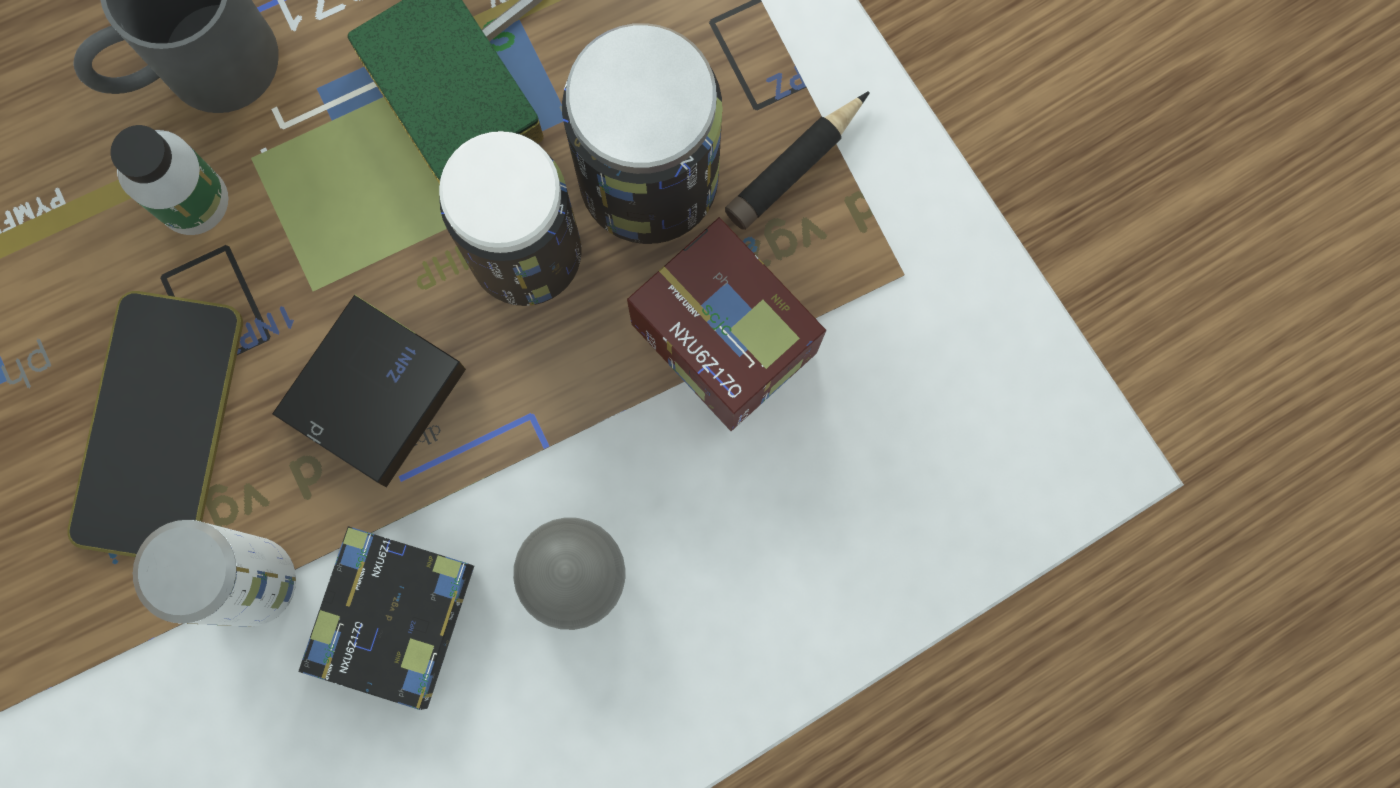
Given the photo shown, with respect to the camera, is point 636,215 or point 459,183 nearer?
point 459,183

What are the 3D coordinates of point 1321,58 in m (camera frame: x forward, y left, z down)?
(1.846, -0.720, -0.388)

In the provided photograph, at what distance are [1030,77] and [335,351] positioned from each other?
113.1cm

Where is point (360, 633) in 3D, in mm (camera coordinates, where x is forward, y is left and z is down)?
(916, 195, 138)

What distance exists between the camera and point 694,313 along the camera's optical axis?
0.900 m

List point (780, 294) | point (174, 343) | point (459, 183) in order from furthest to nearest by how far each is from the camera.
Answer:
1. point (174, 343)
2. point (780, 294)
3. point (459, 183)

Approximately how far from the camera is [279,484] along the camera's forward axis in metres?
0.957

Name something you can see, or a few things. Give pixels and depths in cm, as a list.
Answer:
- can (212, 575): 81.5 cm
- sponge (441, 77): 95.6 cm

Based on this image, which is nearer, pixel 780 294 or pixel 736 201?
pixel 780 294

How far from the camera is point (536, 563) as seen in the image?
893mm

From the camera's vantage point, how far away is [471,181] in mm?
843

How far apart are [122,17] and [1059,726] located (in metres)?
1.226

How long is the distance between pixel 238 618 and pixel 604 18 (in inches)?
16.88

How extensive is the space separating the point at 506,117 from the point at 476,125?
1.9 cm

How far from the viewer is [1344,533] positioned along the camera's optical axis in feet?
5.771

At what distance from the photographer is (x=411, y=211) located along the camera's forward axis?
0.984 meters

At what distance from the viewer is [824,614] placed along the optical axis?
3.113 ft

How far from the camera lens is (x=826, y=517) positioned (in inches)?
37.72
